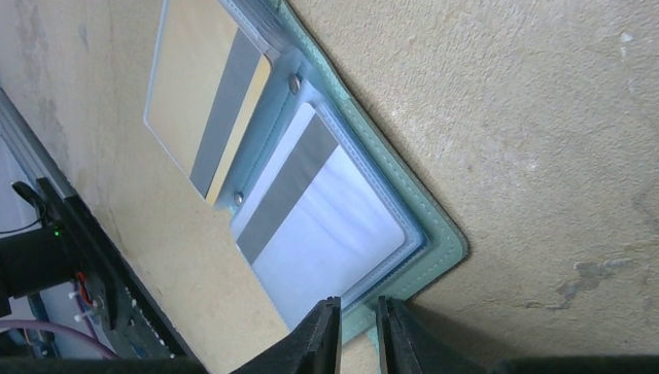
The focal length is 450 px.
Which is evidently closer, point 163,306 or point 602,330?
point 602,330

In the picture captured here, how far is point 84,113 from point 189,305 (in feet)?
0.584

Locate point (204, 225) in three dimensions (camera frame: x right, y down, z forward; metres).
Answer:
(-0.069, 0.021, 0.253)

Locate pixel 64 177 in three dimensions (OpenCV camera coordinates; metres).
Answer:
(-0.290, -0.010, 0.513)

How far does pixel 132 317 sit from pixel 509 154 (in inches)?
15.72

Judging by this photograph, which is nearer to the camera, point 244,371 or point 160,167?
point 244,371

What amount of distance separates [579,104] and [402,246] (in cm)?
6.1

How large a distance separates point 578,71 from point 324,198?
0.084 metres

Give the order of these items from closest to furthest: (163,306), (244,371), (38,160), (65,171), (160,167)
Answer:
(244,371)
(160,167)
(163,306)
(65,171)
(38,160)

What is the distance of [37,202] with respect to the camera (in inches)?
20.64

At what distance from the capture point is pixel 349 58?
0.139 meters

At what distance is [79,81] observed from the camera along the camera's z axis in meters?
0.352

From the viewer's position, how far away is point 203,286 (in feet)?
0.916

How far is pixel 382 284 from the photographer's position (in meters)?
0.142

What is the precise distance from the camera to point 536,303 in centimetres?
11.1

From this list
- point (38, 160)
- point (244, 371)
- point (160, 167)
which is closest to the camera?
point (244, 371)

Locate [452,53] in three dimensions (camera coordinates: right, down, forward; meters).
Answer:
(0.031, -0.034, 0.112)

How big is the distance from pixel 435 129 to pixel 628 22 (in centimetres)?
5.1

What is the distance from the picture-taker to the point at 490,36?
0.339 feet

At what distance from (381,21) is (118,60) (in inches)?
8.32

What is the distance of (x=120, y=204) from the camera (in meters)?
0.361

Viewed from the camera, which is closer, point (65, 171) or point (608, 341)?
point (608, 341)

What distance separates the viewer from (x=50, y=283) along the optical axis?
475mm
